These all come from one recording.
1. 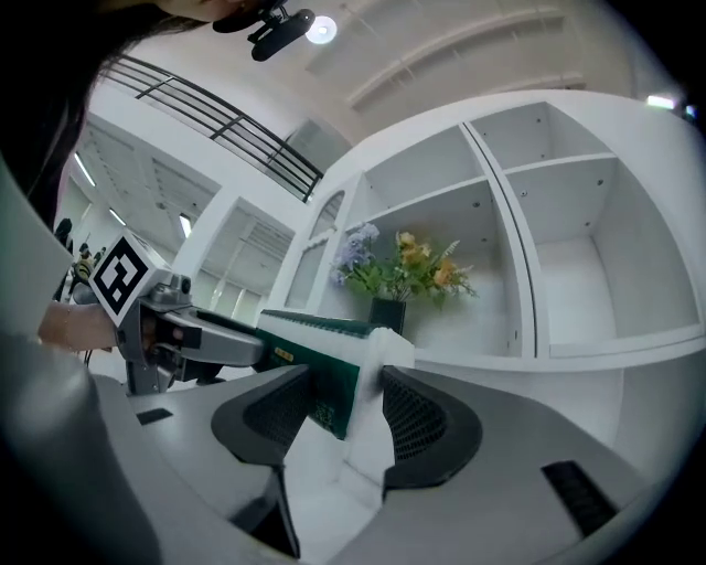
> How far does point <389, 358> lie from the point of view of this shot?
10.6 centimeters
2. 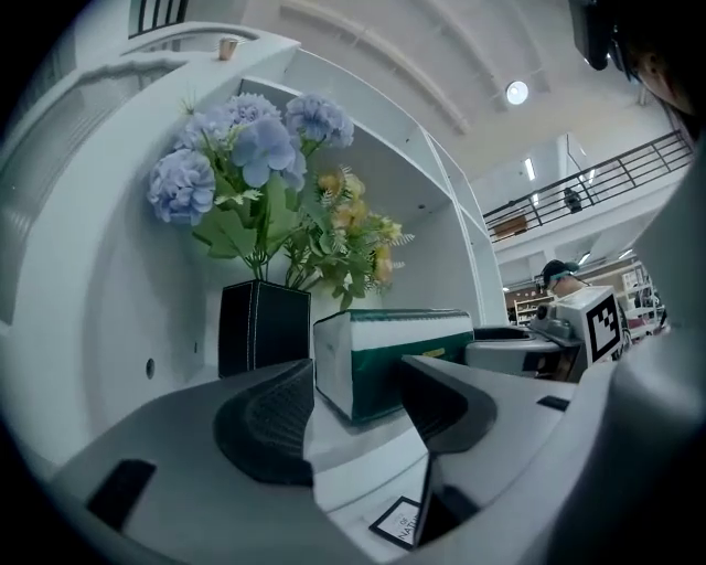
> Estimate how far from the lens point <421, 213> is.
34.5 centimeters
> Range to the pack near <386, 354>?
10.4 centimeters
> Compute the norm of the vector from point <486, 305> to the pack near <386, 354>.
52.2 centimeters
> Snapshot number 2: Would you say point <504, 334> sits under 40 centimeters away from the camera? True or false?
true
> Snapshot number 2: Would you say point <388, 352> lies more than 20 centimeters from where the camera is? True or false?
false
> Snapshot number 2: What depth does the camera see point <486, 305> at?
44.5 centimeters
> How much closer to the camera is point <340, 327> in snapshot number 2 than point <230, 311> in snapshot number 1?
473.7 centimeters
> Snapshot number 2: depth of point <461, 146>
375.4 centimeters
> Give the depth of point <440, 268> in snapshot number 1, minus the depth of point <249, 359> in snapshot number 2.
20.1 centimeters
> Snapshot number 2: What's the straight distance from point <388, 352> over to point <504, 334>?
19.2 centimeters
